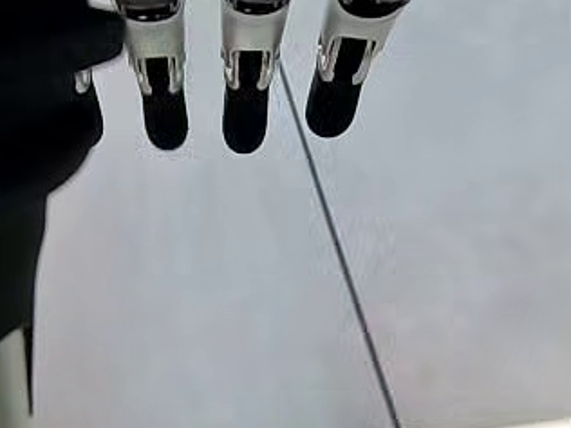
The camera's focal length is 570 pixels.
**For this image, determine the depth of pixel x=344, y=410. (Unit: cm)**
Roughly 64.5cm

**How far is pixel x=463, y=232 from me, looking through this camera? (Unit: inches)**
Roughly 22.6in

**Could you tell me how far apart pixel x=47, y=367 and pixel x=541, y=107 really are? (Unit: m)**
Roughly 0.869m

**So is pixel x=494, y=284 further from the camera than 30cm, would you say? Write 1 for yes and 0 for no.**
1

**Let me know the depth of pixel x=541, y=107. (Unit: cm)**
Roughly 53.7cm

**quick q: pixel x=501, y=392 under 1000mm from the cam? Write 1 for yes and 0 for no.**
1

